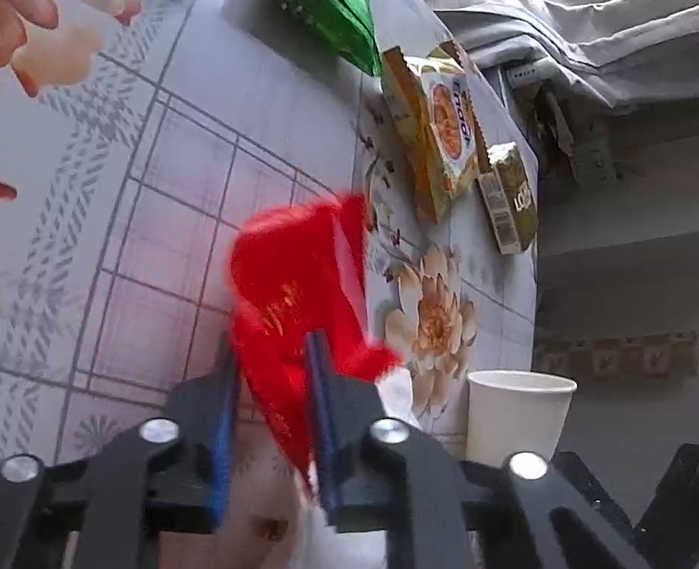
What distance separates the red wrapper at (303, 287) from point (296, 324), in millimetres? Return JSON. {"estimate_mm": 11}
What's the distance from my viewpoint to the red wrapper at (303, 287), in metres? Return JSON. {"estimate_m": 0.126}
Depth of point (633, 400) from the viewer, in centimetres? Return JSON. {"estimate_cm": 152.6}
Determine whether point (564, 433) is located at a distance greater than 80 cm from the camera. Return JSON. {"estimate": true}
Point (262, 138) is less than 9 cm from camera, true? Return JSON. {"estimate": false}
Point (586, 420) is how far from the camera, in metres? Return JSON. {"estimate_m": 1.632}
